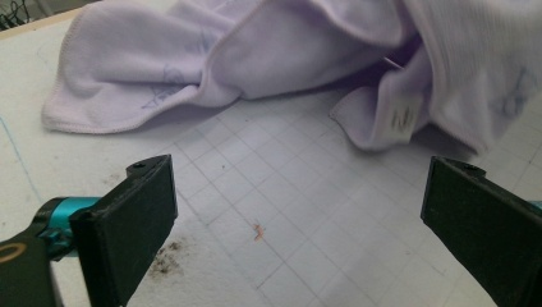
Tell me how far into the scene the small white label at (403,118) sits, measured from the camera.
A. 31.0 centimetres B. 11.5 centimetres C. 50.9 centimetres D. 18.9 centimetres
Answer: D. 18.9 centimetres
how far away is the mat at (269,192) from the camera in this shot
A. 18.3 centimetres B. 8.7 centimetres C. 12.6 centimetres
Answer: A. 18.3 centimetres
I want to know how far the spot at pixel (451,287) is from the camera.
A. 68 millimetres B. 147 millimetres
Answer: B. 147 millimetres
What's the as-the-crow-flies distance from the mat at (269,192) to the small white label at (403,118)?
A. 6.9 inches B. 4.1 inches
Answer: B. 4.1 inches
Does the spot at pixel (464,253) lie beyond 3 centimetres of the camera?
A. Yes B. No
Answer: A. Yes
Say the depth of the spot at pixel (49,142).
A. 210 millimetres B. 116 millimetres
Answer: A. 210 millimetres
